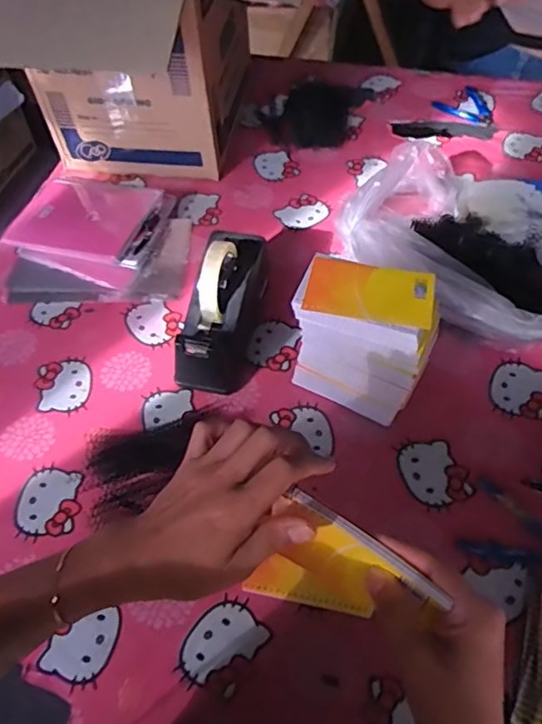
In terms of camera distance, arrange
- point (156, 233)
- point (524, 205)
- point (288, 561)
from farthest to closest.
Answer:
1. point (156, 233)
2. point (524, 205)
3. point (288, 561)

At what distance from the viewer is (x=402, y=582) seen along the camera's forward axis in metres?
0.373

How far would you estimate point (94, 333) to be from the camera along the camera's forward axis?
800 mm

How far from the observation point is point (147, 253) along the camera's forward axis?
2.931ft

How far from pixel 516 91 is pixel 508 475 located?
0.832 m

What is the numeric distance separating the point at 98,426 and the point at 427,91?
902mm

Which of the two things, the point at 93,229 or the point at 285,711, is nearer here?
the point at 285,711

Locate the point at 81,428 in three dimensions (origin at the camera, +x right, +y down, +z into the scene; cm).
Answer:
(-23.5, 8.3, 71.1)

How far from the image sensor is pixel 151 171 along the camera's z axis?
39.11 inches

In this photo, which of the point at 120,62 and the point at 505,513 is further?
the point at 120,62

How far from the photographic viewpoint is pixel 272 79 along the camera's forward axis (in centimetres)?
117.5

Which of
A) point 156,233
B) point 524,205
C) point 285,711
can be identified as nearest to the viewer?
point 285,711

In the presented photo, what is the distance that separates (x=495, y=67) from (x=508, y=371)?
0.751 metres

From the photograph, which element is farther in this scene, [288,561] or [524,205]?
[524,205]

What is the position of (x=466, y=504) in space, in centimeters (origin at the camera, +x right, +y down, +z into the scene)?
(21.7, 15.8, 63.5)

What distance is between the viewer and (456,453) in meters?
0.670

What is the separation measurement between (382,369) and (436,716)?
341 mm

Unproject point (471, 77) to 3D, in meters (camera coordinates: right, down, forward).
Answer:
(0.405, -0.572, 1.157)

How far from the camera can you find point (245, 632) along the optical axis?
57.3 cm

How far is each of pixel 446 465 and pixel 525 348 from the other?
0.681ft

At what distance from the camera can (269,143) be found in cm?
105.0

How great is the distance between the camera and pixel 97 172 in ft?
3.297

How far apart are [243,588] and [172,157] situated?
0.706 metres
